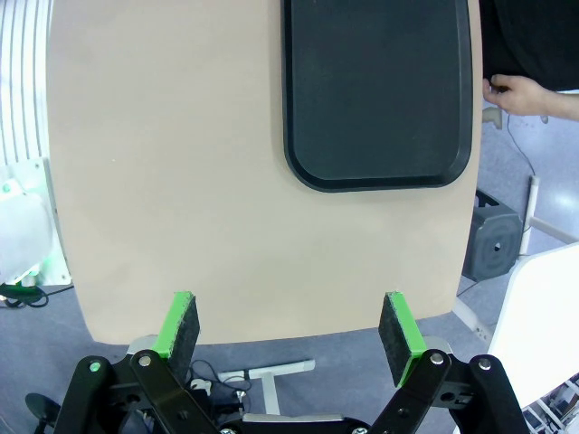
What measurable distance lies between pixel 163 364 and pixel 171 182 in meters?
0.317

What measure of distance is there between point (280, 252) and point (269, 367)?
1.367 metres

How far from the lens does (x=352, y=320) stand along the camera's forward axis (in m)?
0.484

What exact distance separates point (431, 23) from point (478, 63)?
96mm

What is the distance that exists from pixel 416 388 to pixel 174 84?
1.228 ft

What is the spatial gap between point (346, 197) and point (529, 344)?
0.670 metres

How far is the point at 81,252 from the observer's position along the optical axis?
38.3 centimetres

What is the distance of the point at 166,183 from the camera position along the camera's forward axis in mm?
375

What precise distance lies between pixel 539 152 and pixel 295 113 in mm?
1841

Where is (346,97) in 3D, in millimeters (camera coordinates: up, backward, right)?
(155, -371, 67)

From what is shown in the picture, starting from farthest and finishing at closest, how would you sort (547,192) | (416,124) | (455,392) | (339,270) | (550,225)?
(547,192)
(550,225)
(339,270)
(416,124)
(455,392)

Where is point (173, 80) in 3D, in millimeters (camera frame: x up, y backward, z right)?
(168, -337, -136)

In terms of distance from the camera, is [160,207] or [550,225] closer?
[160,207]

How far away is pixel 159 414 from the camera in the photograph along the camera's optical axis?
7.4 cm

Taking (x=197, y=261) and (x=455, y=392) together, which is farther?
(x=197, y=261)

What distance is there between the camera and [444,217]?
452mm

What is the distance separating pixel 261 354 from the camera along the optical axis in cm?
158.0

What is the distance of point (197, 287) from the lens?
0.425 m

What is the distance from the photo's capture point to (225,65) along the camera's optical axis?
1.120ft

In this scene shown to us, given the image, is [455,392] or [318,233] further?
[318,233]

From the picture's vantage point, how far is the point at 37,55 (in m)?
0.381

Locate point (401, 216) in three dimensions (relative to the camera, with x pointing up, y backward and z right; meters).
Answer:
(0.013, -0.439, 0.154)

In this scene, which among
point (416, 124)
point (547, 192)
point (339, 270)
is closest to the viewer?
point (416, 124)
